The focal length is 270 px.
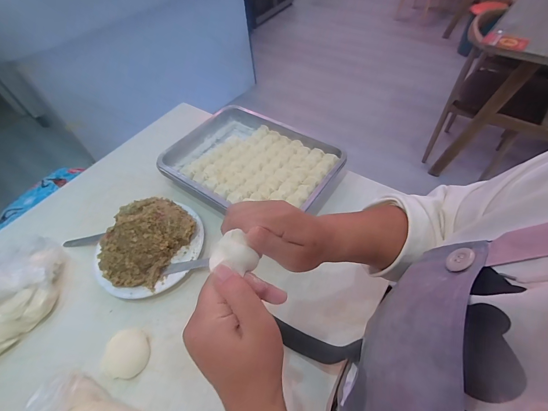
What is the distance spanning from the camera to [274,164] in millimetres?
639

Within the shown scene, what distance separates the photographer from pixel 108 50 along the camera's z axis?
1.53 metres

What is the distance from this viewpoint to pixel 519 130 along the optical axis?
1.12 m

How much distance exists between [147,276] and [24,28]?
4.972ft

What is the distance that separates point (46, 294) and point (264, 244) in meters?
0.53

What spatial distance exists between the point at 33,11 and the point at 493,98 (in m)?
2.05

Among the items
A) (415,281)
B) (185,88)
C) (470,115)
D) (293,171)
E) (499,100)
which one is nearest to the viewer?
(415,281)

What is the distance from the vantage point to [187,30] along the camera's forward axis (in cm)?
165.2

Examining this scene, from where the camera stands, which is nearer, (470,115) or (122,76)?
(470,115)

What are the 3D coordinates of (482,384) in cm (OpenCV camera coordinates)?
(13.4, 11.6, 17.6)

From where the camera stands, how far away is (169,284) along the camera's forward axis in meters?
0.51

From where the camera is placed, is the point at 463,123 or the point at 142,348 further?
the point at 463,123

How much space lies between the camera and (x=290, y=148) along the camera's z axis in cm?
66.0

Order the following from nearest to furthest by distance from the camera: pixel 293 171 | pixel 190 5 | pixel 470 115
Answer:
1. pixel 293 171
2. pixel 470 115
3. pixel 190 5

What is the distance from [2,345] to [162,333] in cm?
27.2

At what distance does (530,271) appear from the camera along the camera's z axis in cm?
18.4

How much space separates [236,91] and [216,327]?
7.055ft

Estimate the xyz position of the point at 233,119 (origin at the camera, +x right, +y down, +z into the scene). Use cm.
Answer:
(-11.3, -24.1, 76.8)

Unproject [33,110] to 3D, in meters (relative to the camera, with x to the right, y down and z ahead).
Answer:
(-1.820, -0.721, 2.061)

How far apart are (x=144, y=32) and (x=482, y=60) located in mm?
1834

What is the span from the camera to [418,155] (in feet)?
5.36

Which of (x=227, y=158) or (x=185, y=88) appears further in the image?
(x=185, y=88)

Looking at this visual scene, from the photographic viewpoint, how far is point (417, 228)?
312mm
